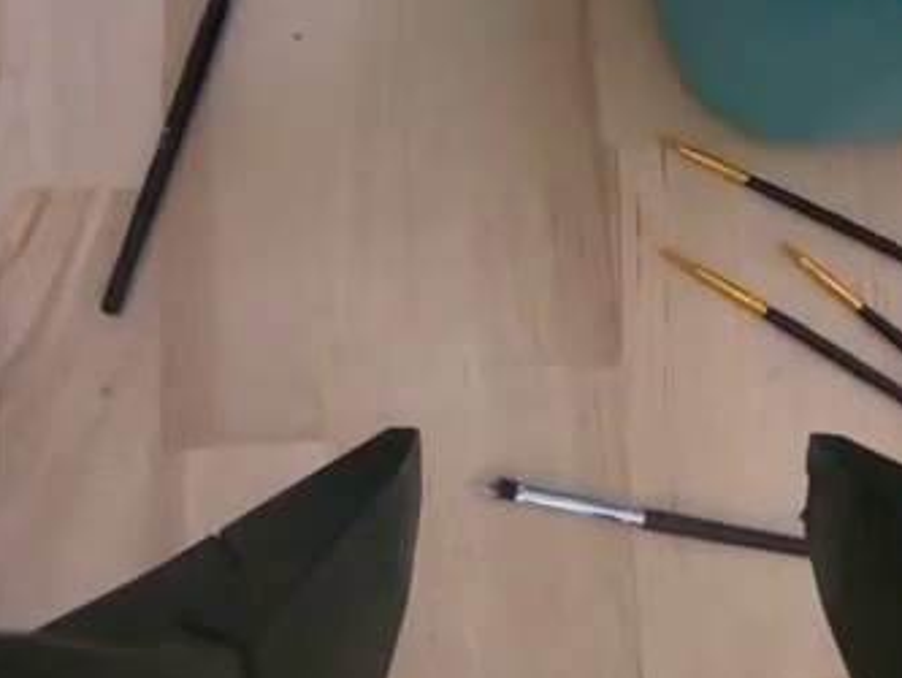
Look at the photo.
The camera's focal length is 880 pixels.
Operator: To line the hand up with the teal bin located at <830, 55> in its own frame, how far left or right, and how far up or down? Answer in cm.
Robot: Shift 6.4 cm to the right and 3.9 cm up.
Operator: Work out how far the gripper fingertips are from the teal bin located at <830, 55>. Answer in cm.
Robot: The gap is 15.8 cm.
